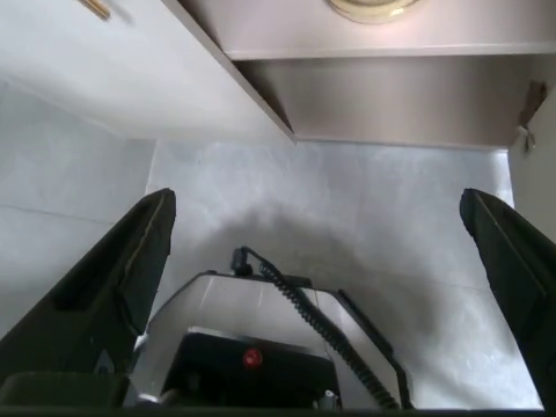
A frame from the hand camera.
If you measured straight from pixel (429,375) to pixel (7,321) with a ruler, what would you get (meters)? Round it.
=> Approximately 0.78 m.
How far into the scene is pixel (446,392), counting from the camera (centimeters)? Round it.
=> It's 68 cm away.
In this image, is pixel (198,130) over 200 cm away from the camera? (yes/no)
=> No.
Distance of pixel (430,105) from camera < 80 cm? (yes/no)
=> Yes.
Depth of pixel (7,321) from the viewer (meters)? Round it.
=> Roughly 0.71 m from the viewpoint.
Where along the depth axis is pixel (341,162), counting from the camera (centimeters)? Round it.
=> 81 cm, roughly.
